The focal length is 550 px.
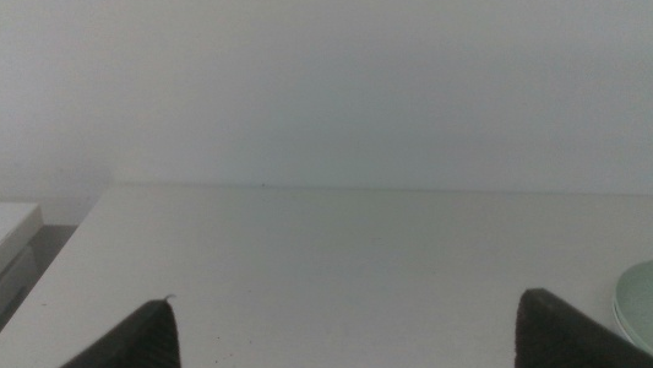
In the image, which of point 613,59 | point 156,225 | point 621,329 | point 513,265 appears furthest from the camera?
point 613,59

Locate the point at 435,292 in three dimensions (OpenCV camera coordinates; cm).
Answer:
(9.5, 9.4, 48.2)

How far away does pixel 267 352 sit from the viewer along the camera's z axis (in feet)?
1.324

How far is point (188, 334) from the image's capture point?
0.420 meters

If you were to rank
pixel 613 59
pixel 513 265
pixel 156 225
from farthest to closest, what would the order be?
pixel 613 59 > pixel 156 225 > pixel 513 265

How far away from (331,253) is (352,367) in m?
0.153

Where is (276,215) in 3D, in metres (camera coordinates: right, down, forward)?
(-0.054, 0.034, 0.599)

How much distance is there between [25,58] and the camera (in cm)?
59.0

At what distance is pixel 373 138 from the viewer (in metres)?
0.646

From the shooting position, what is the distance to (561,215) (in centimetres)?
63.5

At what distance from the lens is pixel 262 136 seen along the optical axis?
0.640 m

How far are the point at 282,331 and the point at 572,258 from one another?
306 millimetres

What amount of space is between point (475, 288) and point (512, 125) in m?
0.240

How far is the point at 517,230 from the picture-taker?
594 mm

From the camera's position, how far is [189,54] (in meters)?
0.596

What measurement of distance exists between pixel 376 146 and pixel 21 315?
0.396 m

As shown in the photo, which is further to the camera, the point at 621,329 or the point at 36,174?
the point at 36,174

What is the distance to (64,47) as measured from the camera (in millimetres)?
587

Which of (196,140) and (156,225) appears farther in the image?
(196,140)

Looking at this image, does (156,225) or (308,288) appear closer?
(308,288)

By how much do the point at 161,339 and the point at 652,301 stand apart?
50.0 cm

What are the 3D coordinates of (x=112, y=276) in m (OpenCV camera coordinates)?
(-0.186, 0.081, 0.484)

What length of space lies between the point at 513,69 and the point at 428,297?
291 millimetres
